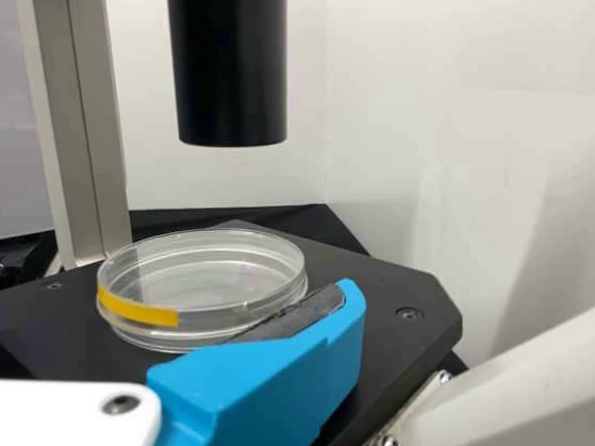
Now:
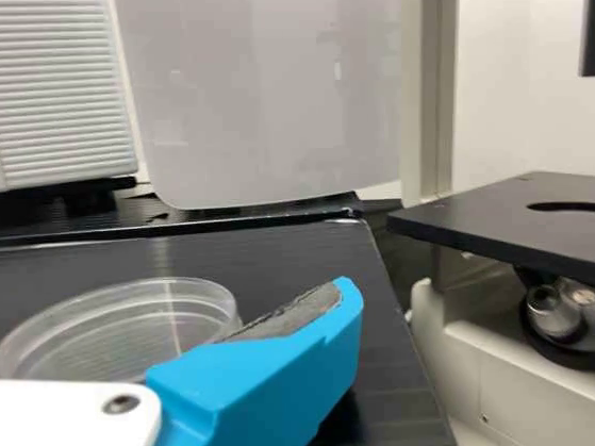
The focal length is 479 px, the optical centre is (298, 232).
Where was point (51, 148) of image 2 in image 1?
out of view
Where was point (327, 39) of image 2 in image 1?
out of view
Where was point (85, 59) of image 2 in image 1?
out of view
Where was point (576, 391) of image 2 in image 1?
out of view
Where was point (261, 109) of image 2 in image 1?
out of view
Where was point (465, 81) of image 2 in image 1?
hidden
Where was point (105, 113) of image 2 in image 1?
out of view
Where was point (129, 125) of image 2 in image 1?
out of view
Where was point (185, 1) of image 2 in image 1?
out of view
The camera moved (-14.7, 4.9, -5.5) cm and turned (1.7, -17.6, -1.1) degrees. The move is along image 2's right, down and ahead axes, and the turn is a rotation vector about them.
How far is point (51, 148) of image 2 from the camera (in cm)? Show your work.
In image 1: out of view, so can't triangulate
Estimated depth ≈ 50.9 cm
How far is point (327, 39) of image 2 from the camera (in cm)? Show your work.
In image 1: out of view, so can't triangulate
Estimated depth ≈ 42.2 cm
